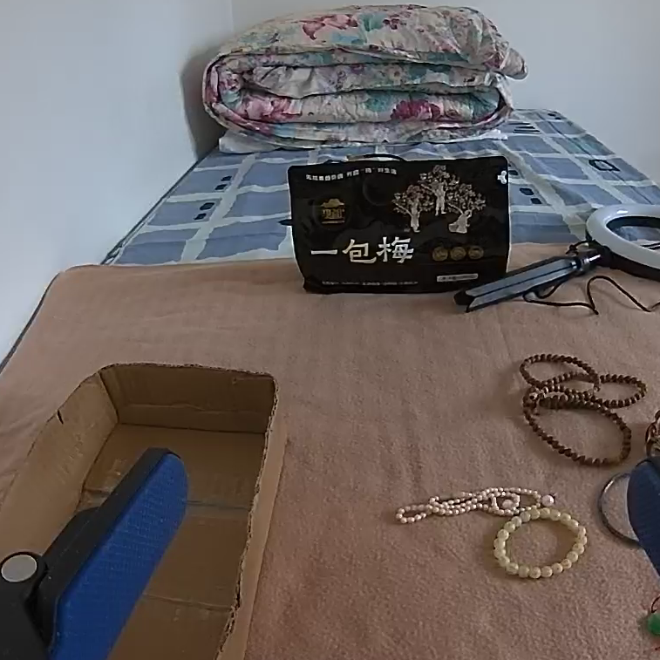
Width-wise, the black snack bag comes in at 14.8cm.
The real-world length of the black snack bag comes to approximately 23.8cm.
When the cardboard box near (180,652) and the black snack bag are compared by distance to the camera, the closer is the cardboard box.
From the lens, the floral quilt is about 115.3cm away.
